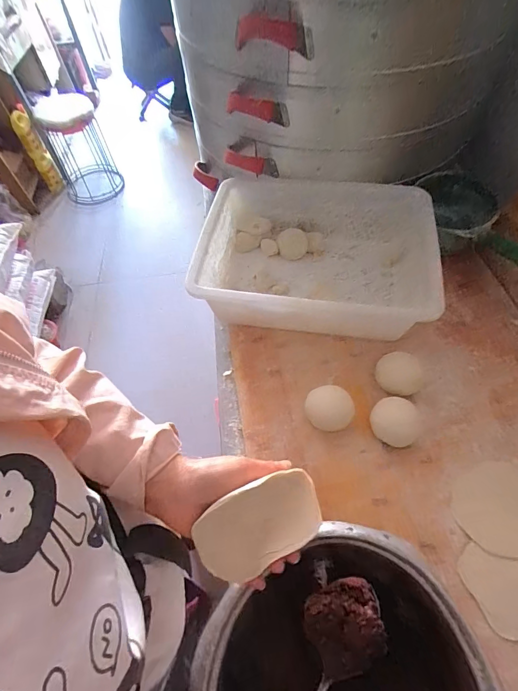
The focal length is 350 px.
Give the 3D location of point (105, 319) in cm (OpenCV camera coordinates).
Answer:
(-90.4, -15.4, 204.7)

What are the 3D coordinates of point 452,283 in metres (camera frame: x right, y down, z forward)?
(0.387, -0.123, 0.695)

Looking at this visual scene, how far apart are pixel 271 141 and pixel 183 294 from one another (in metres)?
1.484

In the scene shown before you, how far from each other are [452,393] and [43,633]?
612 mm

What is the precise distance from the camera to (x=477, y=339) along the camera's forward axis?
64.9 centimetres

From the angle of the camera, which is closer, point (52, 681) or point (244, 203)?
point (52, 681)

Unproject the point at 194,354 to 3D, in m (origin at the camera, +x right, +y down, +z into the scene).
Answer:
(-0.399, 0.054, 2.147)

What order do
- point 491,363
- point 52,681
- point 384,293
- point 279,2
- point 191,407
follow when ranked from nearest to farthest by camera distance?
1. point 52,681
2. point 279,2
3. point 491,363
4. point 384,293
5. point 191,407

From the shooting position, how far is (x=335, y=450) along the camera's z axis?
55.7cm

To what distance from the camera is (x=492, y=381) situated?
607 mm

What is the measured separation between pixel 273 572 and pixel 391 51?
0.716 meters

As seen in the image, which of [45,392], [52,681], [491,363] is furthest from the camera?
[491,363]

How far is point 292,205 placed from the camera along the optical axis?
0.752 meters

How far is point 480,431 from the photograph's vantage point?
56.0 centimetres

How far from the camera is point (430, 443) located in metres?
0.549

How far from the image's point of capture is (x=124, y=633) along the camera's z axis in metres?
0.225

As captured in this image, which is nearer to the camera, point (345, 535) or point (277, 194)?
point (345, 535)

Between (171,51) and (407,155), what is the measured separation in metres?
2.107

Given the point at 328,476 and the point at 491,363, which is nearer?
the point at 328,476

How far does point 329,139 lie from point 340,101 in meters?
0.071

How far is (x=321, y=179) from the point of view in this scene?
28.22 inches

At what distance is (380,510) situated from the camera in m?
0.504
